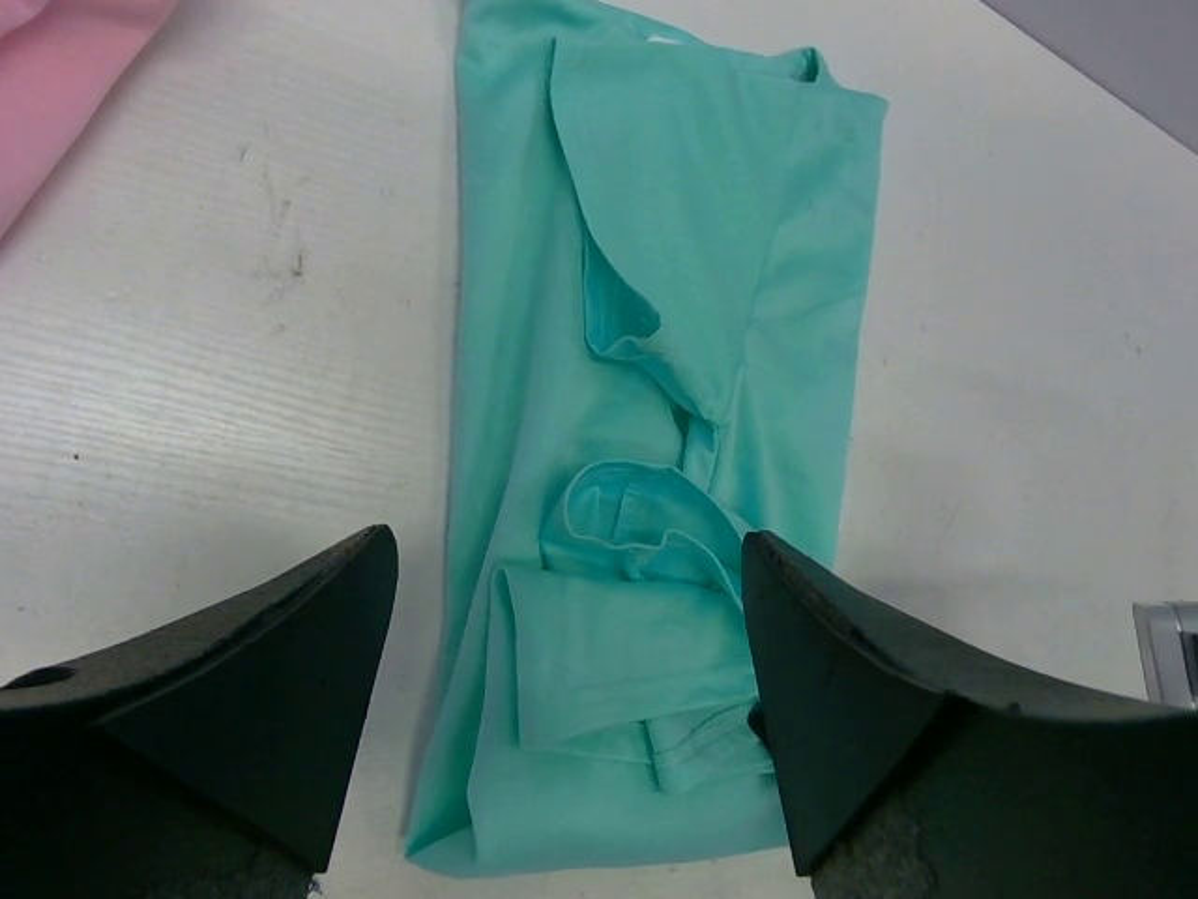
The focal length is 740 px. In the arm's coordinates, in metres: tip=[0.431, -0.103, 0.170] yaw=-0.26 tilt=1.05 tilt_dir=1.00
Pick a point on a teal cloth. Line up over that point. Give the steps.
Teal cloth: at (671, 191)
Where the gripper would land: (400, 531)
Offset right in the image ≈ 0.102 m
Offset up in the image ≈ 0.145 m
Image right, in the arm's axes = (cos(yaw), sin(yaw)) = (cos(-0.26), sin(-0.26)) = (0.966, -0.257)
Image up, in the arm's axes = (-sin(yaw), cos(yaw)) = (0.257, 0.966)
Move = offset right × image right + offset up × image up = 0.102 × (0.966, -0.257) + 0.145 × (0.257, 0.966) = (0.136, 0.114) m
Goal = tip + move = (0.431, -0.103) + (0.136, 0.114) = (0.567, 0.011) m
Distance to move = √(0.136² + 0.114²) = 0.177 m
Lined up to begin with (within 0.02 m)? 0.177 ≥ 0.02, so no
